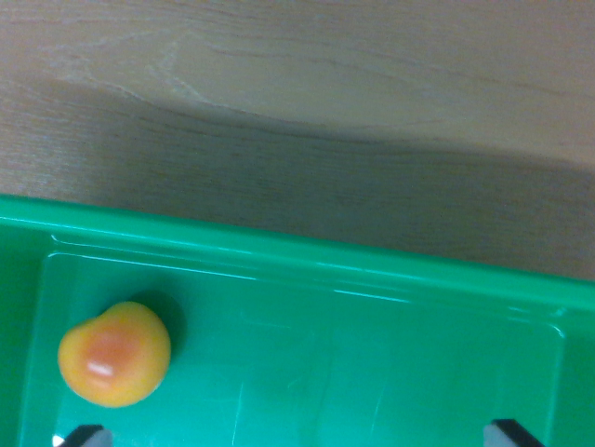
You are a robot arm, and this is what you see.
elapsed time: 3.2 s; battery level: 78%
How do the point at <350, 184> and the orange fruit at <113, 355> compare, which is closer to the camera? the orange fruit at <113, 355>
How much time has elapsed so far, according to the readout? The elapsed time is 3.2 s.
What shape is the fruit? It is roughly round, with a slight bump on one side.
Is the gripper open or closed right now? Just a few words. Open, fingers wide apart
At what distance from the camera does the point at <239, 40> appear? about 37.2 cm
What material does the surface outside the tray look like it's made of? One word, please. Wood
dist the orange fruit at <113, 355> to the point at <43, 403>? about 8.9 cm
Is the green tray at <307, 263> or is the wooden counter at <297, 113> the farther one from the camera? the wooden counter
